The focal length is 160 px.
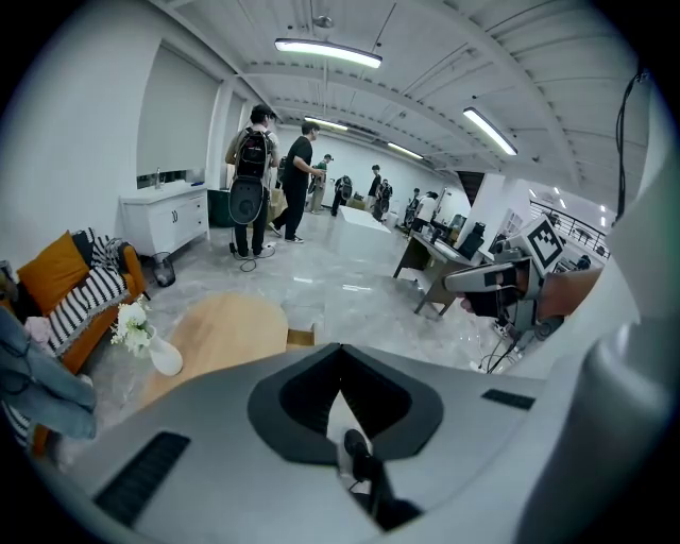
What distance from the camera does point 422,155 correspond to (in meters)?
4.041

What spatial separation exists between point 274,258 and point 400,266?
5.699ft

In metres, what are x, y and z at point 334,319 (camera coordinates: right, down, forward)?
(-0.048, 0.463, 1.387)

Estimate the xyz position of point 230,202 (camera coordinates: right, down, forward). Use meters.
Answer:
(-1.042, -0.620, 1.296)

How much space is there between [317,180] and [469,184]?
16.026ft

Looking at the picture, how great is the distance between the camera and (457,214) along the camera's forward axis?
5.029 m

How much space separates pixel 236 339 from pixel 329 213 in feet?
16.438

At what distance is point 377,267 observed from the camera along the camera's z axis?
2.528 metres

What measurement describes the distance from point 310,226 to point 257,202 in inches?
79.02

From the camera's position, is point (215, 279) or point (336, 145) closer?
point (215, 279)

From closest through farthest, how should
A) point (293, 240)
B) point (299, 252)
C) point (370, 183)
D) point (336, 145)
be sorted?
point (299, 252) < point (293, 240) < point (336, 145) < point (370, 183)

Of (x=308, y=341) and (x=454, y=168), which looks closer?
(x=308, y=341)

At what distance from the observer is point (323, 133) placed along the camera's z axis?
4126 millimetres

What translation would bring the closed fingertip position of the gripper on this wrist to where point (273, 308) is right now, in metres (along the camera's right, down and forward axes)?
(-0.338, 0.154, 0.647)

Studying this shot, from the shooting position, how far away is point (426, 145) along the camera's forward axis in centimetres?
373.2

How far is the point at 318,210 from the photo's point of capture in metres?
4.761

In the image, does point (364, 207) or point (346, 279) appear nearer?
point (346, 279)

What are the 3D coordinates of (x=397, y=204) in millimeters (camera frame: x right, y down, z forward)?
(2086, -2252, 5339)

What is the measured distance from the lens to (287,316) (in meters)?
1.278

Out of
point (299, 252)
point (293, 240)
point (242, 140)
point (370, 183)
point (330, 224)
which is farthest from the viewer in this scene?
point (370, 183)

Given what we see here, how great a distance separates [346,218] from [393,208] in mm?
3747

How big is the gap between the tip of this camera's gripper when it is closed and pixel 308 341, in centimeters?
75.9

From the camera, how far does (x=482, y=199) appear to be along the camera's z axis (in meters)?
3.212

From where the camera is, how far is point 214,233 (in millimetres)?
2129

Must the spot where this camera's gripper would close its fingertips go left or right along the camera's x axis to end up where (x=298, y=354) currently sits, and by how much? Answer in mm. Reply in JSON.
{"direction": "left", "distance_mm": 33}

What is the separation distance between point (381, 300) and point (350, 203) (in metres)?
3.966

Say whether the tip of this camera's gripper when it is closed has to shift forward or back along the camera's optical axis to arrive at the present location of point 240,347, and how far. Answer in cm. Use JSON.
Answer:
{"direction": "forward", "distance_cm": 42.5}
